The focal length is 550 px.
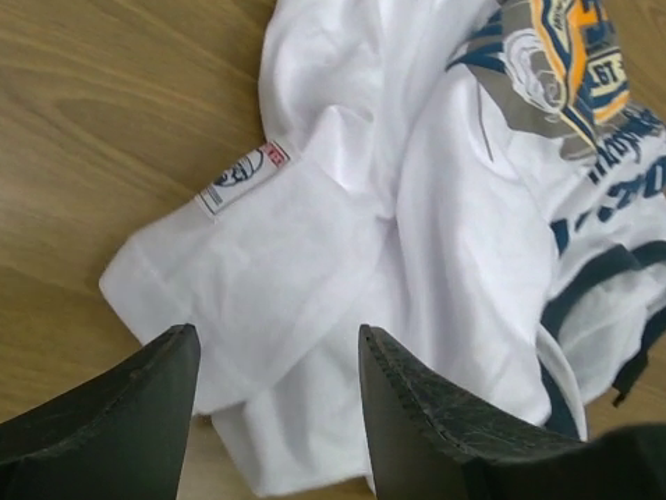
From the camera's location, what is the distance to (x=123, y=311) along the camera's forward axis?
0.639 ft

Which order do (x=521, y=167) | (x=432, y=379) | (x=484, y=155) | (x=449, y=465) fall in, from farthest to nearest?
(x=521, y=167), (x=484, y=155), (x=432, y=379), (x=449, y=465)

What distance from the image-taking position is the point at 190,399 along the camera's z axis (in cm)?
13.1

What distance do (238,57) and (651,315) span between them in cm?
30.0

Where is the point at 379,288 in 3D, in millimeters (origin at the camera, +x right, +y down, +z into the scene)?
(19, 16, 224)

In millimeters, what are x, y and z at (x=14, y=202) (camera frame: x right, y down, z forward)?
(-117, -18, 194)

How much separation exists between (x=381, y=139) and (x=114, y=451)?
17.6 cm

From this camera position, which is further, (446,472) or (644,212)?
(644,212)

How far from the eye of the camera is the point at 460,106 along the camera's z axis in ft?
0.748

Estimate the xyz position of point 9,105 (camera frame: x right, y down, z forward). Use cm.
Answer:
(-11.8, -5.3, 19.3)

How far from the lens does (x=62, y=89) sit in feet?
0.666

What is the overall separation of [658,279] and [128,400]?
0.356 meters

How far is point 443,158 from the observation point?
0.736ft

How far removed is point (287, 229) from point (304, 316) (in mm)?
34

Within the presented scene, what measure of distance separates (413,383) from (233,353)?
0.115 m

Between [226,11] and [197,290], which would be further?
[226,11]

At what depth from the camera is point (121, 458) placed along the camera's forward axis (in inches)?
3.18

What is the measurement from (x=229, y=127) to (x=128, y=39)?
52 millimetres

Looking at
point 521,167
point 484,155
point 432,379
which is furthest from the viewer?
point 521,167

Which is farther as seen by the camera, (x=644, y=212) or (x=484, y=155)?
(x=644, y=212)

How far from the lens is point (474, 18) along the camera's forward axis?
272 millimetres

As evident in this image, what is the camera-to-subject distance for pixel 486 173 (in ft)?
0.745

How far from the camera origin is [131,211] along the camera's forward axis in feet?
0.710
